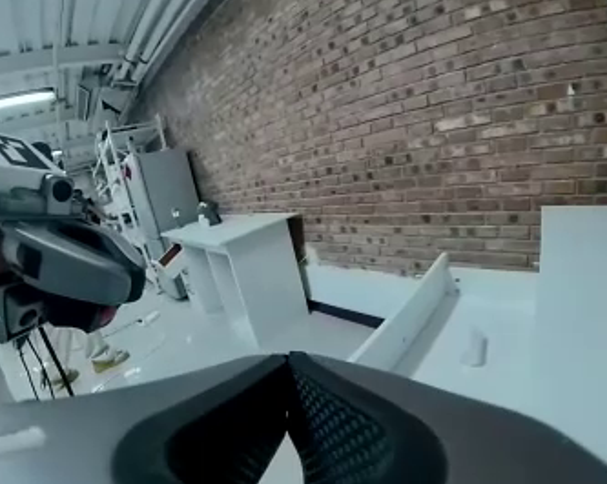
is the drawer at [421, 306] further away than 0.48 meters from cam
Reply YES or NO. YES.
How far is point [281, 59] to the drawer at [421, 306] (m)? About 1.58 meters.
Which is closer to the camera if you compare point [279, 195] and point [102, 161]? Point [279, 195].
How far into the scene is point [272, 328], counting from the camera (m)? About 1.74 meters.
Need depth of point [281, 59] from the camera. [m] About 1.47 meters.
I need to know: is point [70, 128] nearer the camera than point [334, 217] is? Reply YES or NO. NO.
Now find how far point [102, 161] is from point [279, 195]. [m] About 2.89 meters.
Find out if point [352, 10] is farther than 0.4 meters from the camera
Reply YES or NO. YES.
